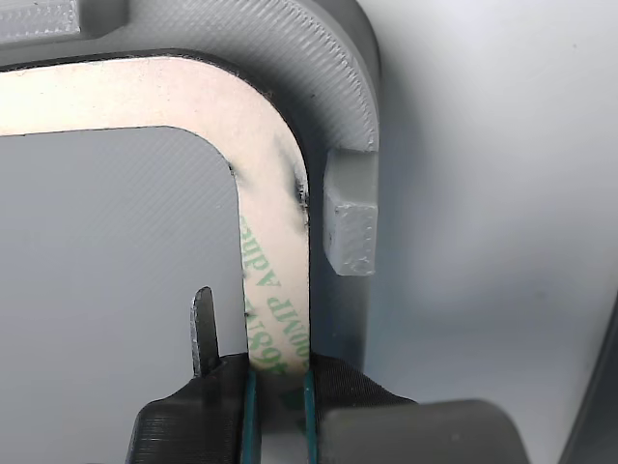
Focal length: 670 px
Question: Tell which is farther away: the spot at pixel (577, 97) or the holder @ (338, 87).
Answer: Farther: the spot at pixel (577, 97)

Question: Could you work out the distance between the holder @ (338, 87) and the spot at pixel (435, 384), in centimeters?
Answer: Approximately 12.1 centimeters.

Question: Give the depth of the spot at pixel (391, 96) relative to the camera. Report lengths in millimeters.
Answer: About 157 millimeters.

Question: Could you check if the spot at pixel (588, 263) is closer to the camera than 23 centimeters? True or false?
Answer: true

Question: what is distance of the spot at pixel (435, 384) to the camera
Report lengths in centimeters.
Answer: About 20.2 centimeters.

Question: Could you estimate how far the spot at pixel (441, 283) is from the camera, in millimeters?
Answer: Looks like 183 millimeters.

